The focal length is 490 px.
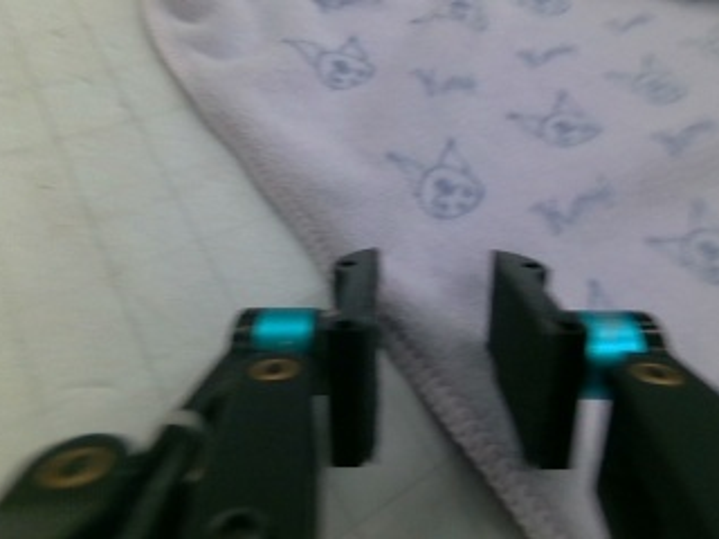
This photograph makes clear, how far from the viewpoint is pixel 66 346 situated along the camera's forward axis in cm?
10.3

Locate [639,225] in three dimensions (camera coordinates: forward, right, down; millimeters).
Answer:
(132, 79, -12)

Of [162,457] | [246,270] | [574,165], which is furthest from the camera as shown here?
[574,165]

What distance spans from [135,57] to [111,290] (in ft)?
0.28

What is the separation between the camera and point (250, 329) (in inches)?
3.05

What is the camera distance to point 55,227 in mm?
119

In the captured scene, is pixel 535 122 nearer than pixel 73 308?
No

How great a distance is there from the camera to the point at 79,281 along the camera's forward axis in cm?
11.2

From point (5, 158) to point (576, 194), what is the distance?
151 millimetres

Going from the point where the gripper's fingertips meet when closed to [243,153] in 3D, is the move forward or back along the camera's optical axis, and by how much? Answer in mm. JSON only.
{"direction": "forward", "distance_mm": 23}

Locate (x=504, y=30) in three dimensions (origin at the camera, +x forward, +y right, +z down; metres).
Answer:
(0.178, 0.054, -0.089)

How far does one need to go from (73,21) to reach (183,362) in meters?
0.13

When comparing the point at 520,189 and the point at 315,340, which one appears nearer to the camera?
the point at 315,340

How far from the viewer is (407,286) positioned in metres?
0.10

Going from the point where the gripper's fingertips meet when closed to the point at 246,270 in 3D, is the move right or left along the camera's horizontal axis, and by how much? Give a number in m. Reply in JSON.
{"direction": "left", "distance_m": 0.043}

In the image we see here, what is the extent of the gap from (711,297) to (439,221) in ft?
0.24

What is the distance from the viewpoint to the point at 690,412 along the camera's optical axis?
2.31 inches

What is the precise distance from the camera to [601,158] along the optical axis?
14.8 centimetres

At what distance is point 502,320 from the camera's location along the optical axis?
0.09m

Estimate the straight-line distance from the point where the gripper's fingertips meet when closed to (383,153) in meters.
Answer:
0.04

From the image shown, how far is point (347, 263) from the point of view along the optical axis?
3.60 inches

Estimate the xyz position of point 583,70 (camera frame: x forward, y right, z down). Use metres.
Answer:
(0.173, 0.082, -0.073)

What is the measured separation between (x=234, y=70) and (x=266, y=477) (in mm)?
127

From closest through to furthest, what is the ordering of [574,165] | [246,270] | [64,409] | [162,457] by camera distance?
[162,457] < [64,409] < [246,270] < [574,165]

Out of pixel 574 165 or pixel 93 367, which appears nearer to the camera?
pixel 93 367

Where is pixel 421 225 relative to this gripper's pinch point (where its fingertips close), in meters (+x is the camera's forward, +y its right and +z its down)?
(0.003, -0.002, -0.018)

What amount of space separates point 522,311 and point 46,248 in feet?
0.35
